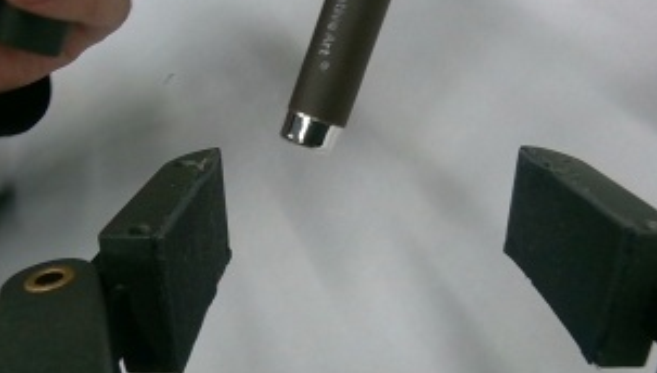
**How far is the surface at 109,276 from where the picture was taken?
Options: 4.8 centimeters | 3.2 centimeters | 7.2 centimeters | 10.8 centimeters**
7.2 centimeters

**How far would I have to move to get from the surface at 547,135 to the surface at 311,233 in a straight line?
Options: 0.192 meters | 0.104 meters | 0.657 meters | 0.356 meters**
0.104 meters

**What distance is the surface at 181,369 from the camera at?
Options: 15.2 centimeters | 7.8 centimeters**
7.8 centimeters

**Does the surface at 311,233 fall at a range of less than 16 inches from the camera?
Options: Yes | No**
Yes

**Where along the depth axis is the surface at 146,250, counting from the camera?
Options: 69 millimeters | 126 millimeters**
69 millimeters

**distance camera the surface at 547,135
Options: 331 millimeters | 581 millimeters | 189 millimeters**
189 millimeters

